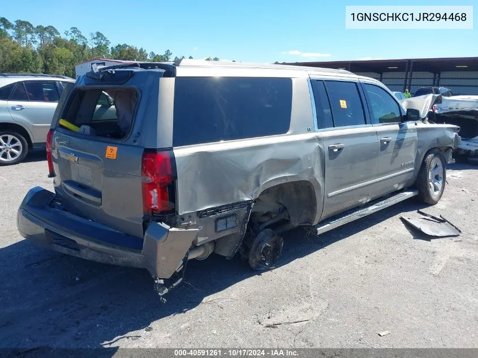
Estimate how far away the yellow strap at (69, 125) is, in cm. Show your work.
Endpoints: (59, 120), (79, 131)
True size ≈ 22.8 cm
Size in the image = √((79 - 59)² + (131 - 120)²) = 23 px
Focal length ≈ 380 px
Distance from the camera = focal length × true size / size in the image = 380 × 22.8 / 23 = 376.7 cm
